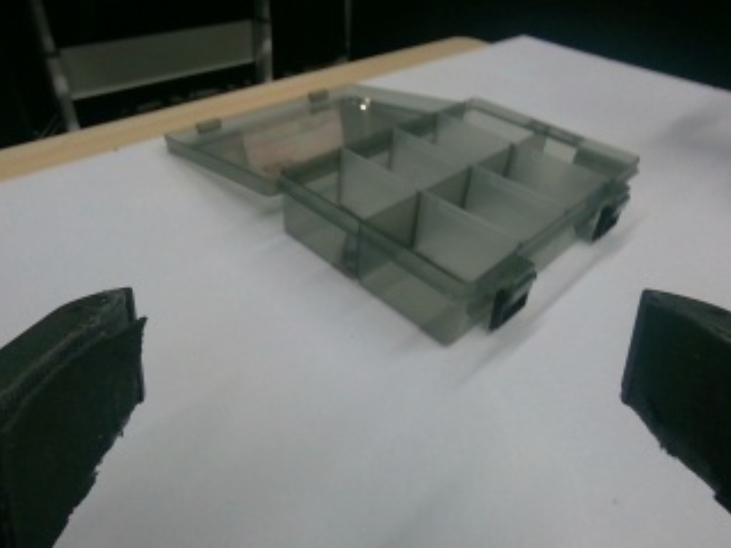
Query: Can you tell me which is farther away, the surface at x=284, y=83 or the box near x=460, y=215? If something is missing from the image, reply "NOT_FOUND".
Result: The surface at x=284, y=83.
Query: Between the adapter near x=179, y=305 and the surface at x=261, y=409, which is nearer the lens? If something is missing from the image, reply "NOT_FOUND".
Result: NOT_FOUND
